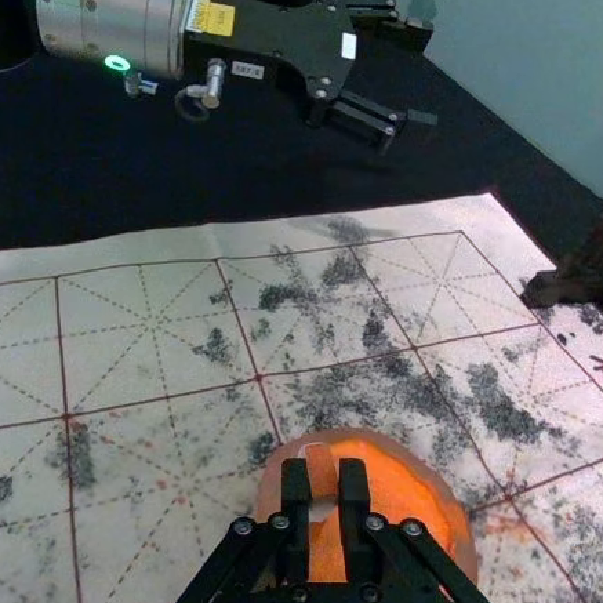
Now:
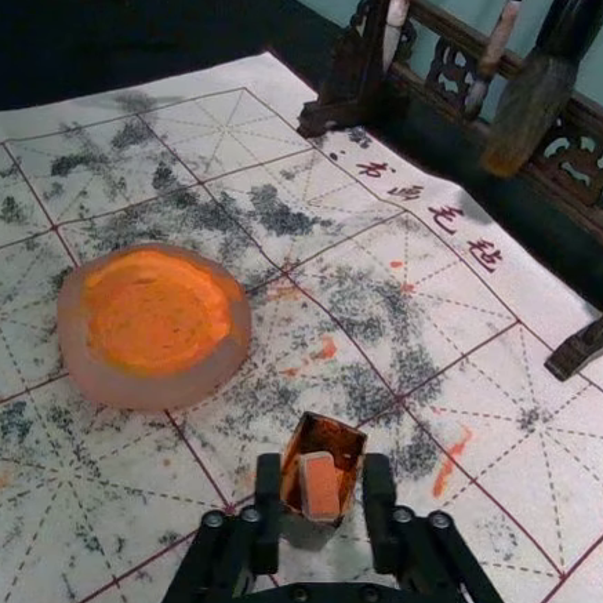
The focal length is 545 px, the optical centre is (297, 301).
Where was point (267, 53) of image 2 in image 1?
[488, 194]
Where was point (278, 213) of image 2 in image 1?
[499, 406]
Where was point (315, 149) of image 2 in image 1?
[541, 325]
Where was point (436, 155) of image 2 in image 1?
out of view
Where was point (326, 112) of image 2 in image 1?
[562, 286]
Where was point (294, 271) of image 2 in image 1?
[521, 497]
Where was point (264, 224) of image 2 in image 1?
[484, 419]
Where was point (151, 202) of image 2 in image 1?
[359, 363]
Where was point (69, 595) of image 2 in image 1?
out of view
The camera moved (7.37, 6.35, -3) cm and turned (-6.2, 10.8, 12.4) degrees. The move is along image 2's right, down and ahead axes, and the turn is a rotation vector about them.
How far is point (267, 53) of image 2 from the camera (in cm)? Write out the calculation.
Same point in image 1: (488, 194)
Lens distortion: small
Without the rotation = (488, 194) rotated by (6.2, -10.8, -12.4) degrees = (350, 110)
Disparity in x = 350 - 267 = 83 px
Pixels from centre = 350 - 297 = 53 px
Depth = (focal length · move right - pixels from centre · move ahead) / disparity = (545 · 7.37 - 53 · (-3)) / 83 = (4016.65 - (-159)) / 83 = 4175.65 / 83 = 50.3 cm
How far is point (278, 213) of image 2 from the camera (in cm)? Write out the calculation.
Same point in image 1: (499, 406)
Lens distortion: small
Without the rotation = (499, 406) rotated by (6.2, -10.8, -12.4) degrees = (398, 310)
Disparity in x = 398 - 278 = 120 px
Pixels from centre = 398 - 297 = 101 px
Depth = (focal length · move right - pixels from centre · move ahead) / disparity = (545 · 7.37 - 101 · (-3)) / 120 = (4016.65 - (-303)) / 120 = 4319.65 / 120 = 36.0 cm
